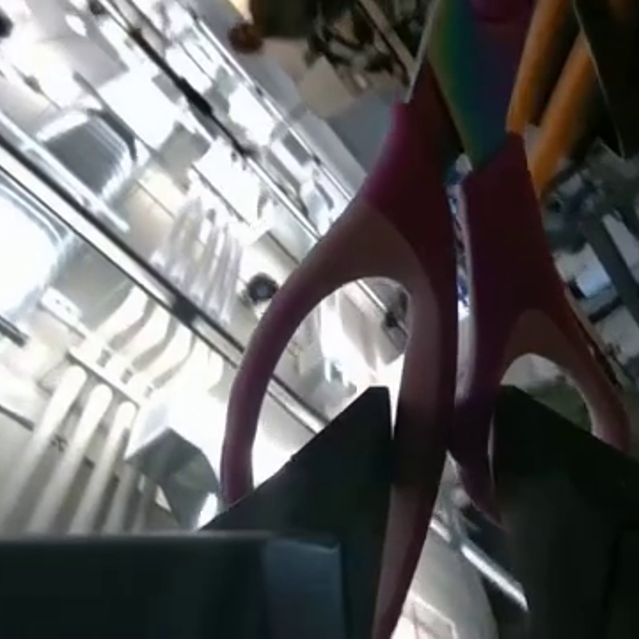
How far is the purple scissors at (435,338) from where the picture was taken?
3.8 inches

Give me the in-plane correction for aiming the gripper at the purple scissors at (435,338).
0.2 inches to the left, 0.7 inches up

